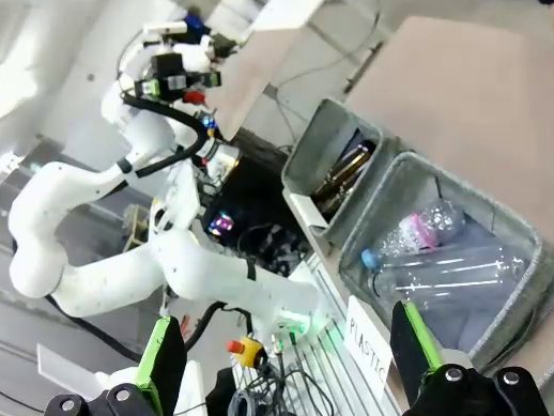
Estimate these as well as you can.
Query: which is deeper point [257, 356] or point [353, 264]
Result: Probably point [257, 356].
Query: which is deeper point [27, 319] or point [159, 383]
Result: Probably point [27, 319].
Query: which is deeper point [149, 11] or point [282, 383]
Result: Probably point [149, 11].
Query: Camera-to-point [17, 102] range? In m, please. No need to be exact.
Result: 3.14 m, roughly.
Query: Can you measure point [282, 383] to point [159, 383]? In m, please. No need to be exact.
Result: 0.86 m or so.
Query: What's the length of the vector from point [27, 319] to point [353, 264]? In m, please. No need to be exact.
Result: I get 3.25 m.
